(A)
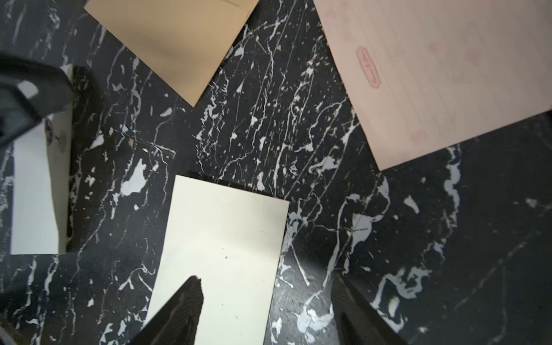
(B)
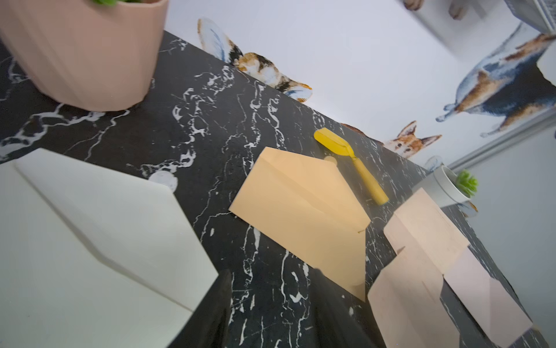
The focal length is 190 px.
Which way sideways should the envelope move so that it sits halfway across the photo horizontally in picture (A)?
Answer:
right
